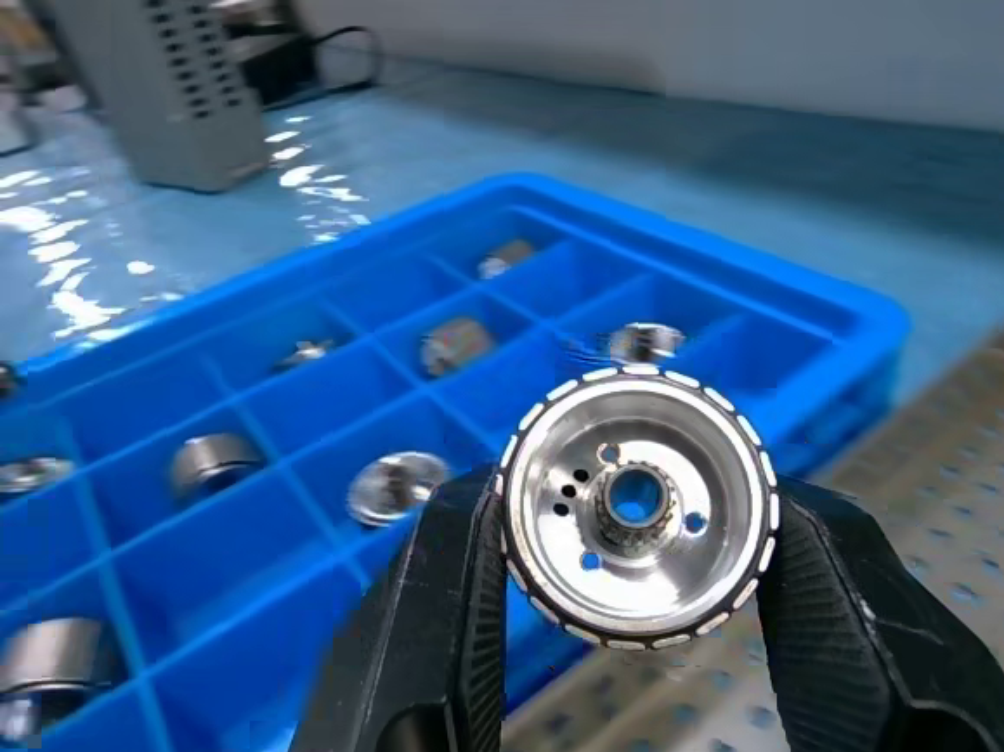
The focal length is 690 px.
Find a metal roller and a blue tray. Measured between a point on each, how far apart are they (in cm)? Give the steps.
Metal roller: at (637, 480), depth: about 9.2 cm
Blue tray: at (226, 593), depth: about 22.4 cm
Difference in the image plane: about 12.6 cm
Depth difference = 22.4 - 9.2 = 13.2 cm
Straight-line distance = sqrt(difference in the image plane^2 + depth difference^2) = sqrt(12.6^2 + 13.2^2) = 18.2 cm
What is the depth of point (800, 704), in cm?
7.6
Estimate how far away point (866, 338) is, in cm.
20.9
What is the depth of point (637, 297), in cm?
28.7
